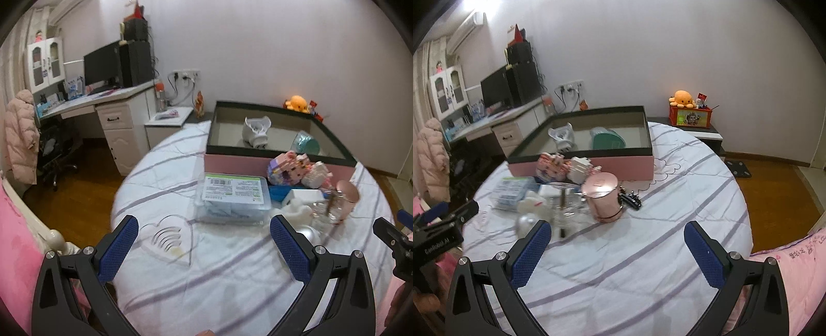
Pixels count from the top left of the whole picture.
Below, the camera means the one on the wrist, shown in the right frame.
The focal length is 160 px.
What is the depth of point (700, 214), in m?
0.191
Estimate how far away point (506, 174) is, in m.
0.315
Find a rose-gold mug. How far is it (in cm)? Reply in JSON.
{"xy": [604, 198], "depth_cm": 18.0}
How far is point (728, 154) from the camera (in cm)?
140.7
